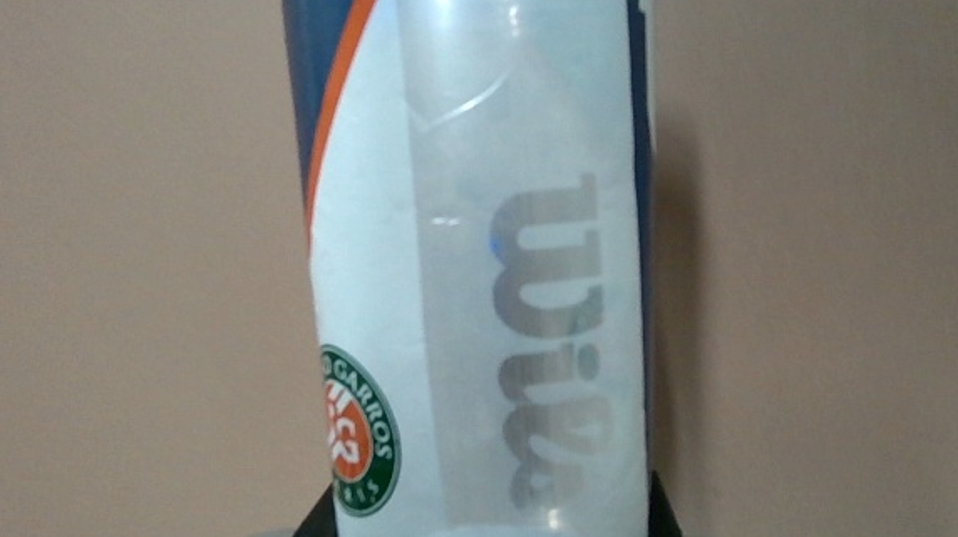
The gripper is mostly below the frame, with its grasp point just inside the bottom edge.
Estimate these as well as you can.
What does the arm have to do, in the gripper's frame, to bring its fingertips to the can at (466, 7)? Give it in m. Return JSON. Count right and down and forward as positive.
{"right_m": -0.001, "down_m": -0.110, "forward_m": -0.054}
